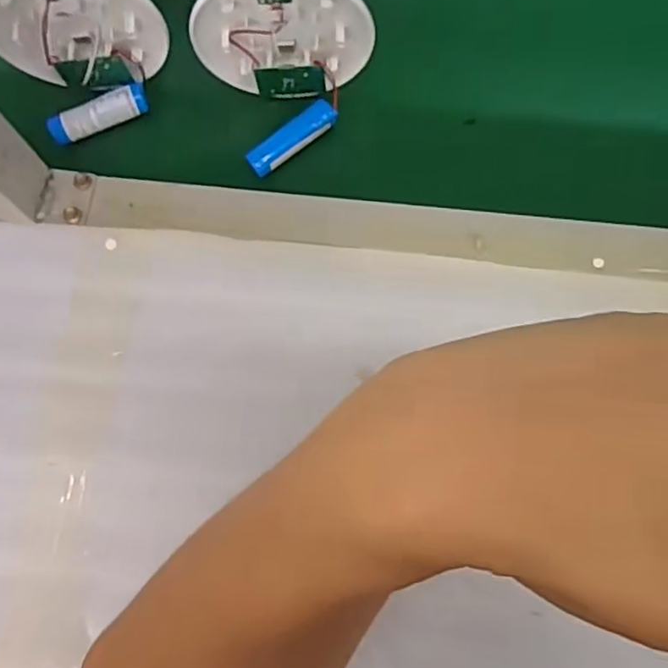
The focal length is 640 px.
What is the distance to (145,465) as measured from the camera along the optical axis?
15.13 inches

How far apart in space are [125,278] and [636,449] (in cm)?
33.8

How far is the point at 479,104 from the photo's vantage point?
2.107 ft

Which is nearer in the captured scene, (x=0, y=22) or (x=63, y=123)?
(x=0, y=22)

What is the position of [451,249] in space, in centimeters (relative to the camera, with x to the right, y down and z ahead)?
(7.6, -5.5, 40.7)

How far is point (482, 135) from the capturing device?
2.119ft

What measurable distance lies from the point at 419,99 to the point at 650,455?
1.871 ft

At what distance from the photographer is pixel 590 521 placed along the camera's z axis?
14.1 cm

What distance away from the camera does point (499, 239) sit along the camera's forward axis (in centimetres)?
40.7

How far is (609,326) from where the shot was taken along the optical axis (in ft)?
0.522

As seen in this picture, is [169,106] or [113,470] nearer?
[113,470]

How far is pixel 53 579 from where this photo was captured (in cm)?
36.2

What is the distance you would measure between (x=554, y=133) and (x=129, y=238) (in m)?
0.432

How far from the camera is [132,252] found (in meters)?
0.412

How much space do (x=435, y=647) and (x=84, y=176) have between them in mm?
360

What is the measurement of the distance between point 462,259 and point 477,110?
1.003 feet

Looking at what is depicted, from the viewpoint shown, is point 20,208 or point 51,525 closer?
point 51,525

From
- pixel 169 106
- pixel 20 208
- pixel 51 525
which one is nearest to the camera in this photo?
pixel 51 525

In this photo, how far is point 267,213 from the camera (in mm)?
429

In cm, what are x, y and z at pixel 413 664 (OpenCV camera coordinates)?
(4.3, 17.6, 34.6)

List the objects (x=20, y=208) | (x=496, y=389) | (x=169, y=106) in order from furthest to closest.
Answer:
1. (x=169, y=106)
2. (x=20, y=208)
3. (x=496, y=389)

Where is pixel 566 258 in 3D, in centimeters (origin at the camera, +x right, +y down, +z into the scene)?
(14.9, -4.8, 40.3)
